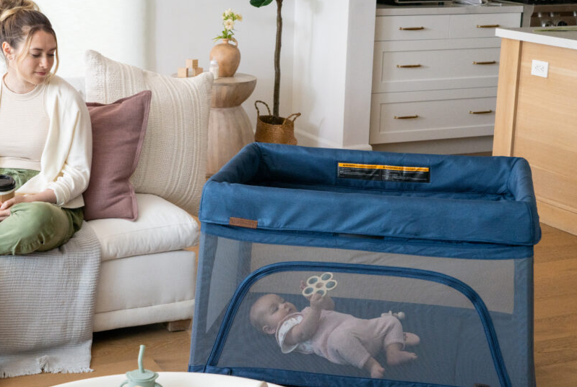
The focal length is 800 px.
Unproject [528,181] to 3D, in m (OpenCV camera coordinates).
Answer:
(0.63, -0.03, 2.11)

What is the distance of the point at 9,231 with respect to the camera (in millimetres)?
2240

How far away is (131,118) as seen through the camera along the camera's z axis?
8.61ft

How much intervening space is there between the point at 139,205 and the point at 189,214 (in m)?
0.25

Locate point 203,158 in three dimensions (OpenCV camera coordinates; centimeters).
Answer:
(-30, -12, 283)

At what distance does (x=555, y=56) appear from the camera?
12.1 ft

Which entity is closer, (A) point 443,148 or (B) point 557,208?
(B) point 557,208

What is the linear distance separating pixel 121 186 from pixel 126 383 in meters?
1.25

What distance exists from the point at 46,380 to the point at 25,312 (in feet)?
0.68

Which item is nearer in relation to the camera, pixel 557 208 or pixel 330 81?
pixel 557 208

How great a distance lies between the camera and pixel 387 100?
4.75 meters

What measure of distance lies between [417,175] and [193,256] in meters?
0.77

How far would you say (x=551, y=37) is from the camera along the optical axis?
3.65 m

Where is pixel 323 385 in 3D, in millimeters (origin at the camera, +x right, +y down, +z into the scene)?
(89, 482, 2006)

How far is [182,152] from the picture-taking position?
2769mm

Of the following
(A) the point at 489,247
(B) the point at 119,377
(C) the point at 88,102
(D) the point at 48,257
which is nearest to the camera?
(B) the point at 119,377

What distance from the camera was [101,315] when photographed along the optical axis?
8.01 ft

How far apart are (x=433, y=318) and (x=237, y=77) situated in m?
2.68

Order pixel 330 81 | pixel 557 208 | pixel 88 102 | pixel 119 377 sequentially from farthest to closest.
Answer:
pixel 330 81 > pixel 557 208 > pixel 88 102 > pixel 119 377

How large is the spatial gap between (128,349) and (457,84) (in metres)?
3.08

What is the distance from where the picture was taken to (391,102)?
15.6 feet

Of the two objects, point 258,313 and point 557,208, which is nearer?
point 258,313

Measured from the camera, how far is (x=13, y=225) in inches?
88.4
